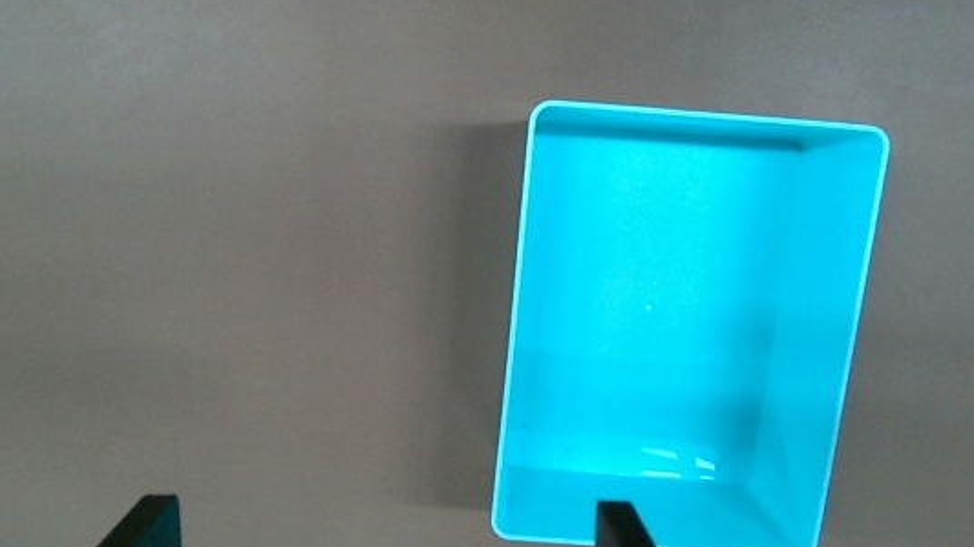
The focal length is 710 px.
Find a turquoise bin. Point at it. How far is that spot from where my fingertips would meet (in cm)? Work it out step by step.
Where the fingertips would meet: at (394, 513), depth ≈ 16.4 cm
Turquoise bin: at (695, 244), depth ≈ 55.3 cm
Forward = object depth − fingertip depth = 55.3 − 16.4 = 38.9 cm
Right of the fingertips ≈ 21.0 cm
Down from the fingertips ≈ -6.8 cm
Distance = √(forward² + right² + down²) = √(38.9² + 21.0² + (-6.8)²) = 44.7 cm
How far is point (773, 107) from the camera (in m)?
0.533
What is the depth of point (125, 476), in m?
0.603
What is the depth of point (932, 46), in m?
0.521
